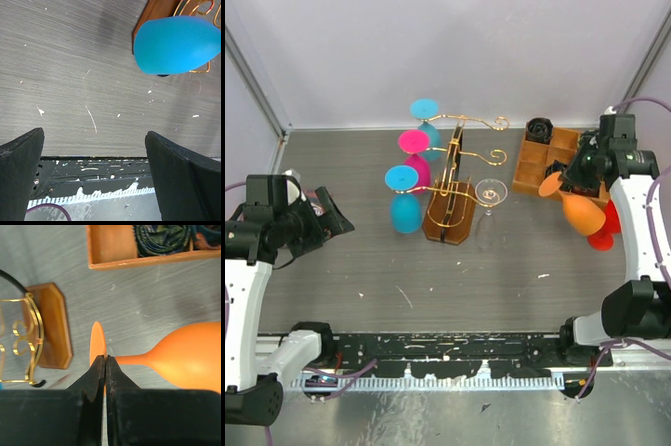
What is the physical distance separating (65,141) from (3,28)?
0.249 meters

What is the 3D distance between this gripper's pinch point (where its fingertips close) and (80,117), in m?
0.260

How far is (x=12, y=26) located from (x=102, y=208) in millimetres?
508

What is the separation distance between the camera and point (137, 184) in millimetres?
571

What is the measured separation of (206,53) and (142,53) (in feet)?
0.275

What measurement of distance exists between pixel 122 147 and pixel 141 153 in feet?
0.268

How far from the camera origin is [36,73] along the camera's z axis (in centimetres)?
32.9

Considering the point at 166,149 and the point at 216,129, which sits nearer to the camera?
the point at 166,149

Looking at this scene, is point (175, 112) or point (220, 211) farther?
point (175, 112)

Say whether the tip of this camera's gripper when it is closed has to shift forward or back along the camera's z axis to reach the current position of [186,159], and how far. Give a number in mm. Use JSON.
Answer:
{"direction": "back", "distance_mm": 61}

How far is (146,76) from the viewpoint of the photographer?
1.520 ft

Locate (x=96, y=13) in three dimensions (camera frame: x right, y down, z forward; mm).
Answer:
(-29, -191, 353)

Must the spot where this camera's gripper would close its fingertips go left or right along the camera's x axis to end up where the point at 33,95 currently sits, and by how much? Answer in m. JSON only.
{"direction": "left", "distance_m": 0.135}

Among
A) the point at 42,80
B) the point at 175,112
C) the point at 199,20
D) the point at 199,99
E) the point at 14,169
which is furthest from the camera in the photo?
the point at 199,99

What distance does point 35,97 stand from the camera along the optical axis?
0.341 m

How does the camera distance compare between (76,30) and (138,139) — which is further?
(138,139)

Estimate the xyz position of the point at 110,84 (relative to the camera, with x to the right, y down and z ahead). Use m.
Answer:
(-0.001, -0.059, 0.418)

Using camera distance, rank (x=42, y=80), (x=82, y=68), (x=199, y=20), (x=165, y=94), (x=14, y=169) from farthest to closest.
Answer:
(x=165, y=94)
(x=82, y=68)
(x=42, y=80)
(x=199, y=20)
(x=14, y=169)

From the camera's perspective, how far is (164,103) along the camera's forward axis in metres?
0.525

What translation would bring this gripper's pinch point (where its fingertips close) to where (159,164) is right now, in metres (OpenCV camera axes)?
(0.045, 0.017, -0.030)

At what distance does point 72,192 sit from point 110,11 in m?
0.431

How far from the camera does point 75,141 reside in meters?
0.415

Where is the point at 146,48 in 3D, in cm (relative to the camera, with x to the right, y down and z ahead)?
(5.1, -8.8, 26.2)

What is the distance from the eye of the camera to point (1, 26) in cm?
28.0

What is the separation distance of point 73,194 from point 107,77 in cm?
30.6

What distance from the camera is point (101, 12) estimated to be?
14.11 inches

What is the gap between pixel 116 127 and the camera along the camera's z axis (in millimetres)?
464
